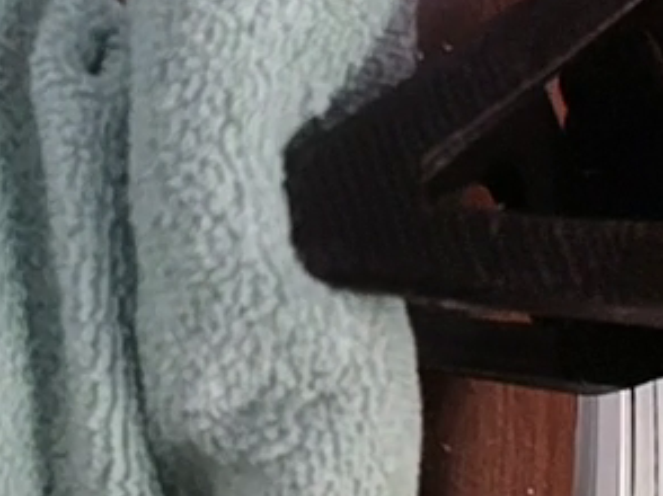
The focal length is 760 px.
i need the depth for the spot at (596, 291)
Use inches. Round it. About 3 inches
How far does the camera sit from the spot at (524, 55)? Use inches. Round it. About 3 inches
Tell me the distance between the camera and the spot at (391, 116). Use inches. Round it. About 3 inches
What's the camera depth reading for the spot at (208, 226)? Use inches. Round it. About 3 inches
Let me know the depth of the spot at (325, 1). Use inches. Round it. About 4 inches
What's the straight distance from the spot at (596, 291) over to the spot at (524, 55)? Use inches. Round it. About 1 inch
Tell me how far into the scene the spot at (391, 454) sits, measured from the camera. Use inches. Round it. About 3 inches
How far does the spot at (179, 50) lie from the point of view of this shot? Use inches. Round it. About 3 inches
